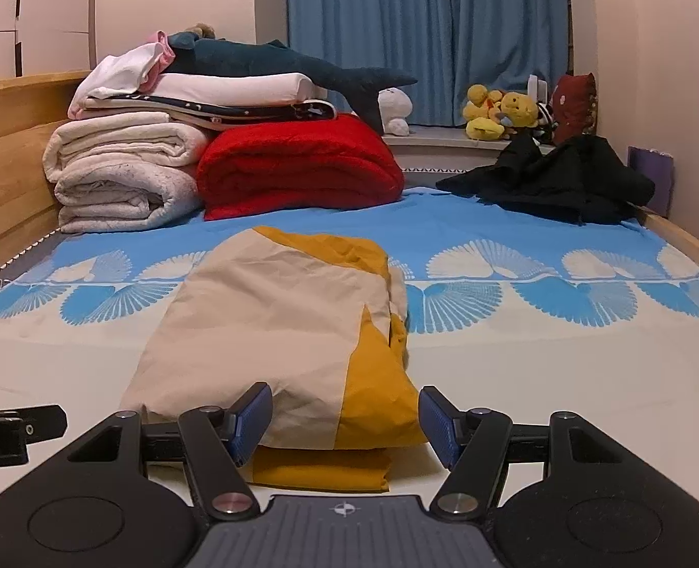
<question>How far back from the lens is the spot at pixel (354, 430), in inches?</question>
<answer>11.5 in.</answer>
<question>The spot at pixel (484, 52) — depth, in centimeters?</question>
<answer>182.7 cm.</answer>
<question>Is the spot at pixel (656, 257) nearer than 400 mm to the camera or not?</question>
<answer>No.</answer>
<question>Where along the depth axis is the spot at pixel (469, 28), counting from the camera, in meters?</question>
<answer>1.755 m.</answer>
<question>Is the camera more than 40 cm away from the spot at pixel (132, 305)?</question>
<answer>Yes.</answer>
